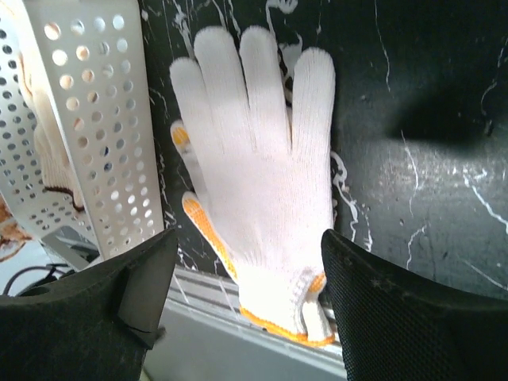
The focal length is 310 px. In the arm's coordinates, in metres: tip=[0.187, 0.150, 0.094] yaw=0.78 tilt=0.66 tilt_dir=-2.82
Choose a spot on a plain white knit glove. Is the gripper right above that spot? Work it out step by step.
Plain white knit glove: at (265, 166)
Going straight down, the gripper lands at: (317, 172)
Offset right in the picture ~ -0.038 m
Offset up in the picture ~ -0.007 m
Picture right, in the arm's axes = (cos(yaw), sin(yaw)) = (cos(0.78), sin(0.78)) = (0.711, 0.703)
Picture up, in the arm's axes = (-sin(yaw), cos(yaw)) = (-0.703, 0.711)
Move = offset right * picture right + offset up * picture up = -0.038 * (0.711, 0.703) + (-0.007) * (-0.703, 0.711) = (-0.022, -0.032) m
Target = tip + move = (0.187, 0.150) + (-0.022, -0.032) = (0.165, 0.118) m
Length of the move = sqrt((-0.022)**2 + (-0.032)**2) = 0.039 m
Lined up (within 0.02 m)? 0.039 >= 0.02, so no
